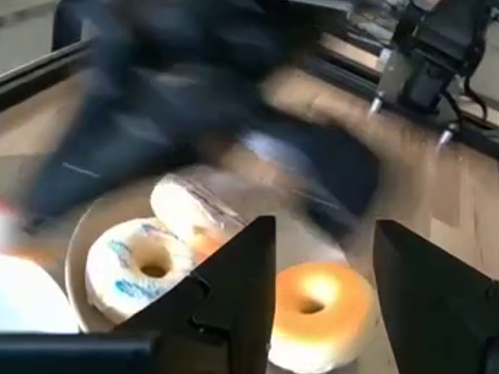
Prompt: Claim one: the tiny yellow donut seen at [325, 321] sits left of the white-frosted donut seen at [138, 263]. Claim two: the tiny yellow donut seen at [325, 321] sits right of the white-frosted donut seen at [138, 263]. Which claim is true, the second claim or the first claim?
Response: the second claim

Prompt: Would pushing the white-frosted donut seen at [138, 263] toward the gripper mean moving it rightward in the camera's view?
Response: yes

